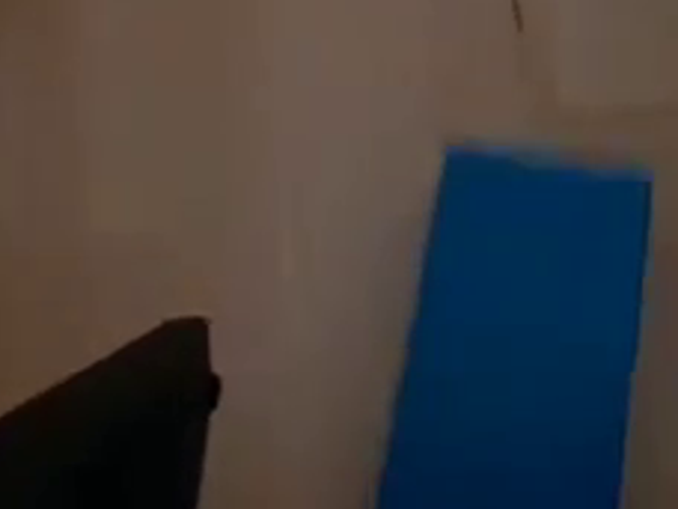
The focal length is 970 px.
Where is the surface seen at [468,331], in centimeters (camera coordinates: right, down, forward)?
(1.7, 1.0, 12.7)

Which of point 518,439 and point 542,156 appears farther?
point 542,156

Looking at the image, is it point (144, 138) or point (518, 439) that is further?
point (144, 138)

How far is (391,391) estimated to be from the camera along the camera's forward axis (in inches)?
5.47

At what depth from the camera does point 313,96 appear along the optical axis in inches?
6.04

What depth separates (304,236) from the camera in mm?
146

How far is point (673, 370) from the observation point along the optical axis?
139 millimetres

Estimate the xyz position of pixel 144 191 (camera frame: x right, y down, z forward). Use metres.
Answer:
(-0.030, -0.010, 0.149)

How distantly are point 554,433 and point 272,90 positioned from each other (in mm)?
70

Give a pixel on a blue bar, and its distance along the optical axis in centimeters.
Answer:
[515, 388], 12.4 centimeters

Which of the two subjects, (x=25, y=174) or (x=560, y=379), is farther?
(x=25, y=174)

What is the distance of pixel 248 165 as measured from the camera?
0.492 ft

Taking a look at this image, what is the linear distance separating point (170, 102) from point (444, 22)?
0.05m

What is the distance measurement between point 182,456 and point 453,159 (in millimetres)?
60

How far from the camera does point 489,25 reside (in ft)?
0.52

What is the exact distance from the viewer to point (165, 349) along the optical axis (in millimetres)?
97

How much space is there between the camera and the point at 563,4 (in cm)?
15.8

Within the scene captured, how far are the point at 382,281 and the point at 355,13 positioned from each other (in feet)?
0.15
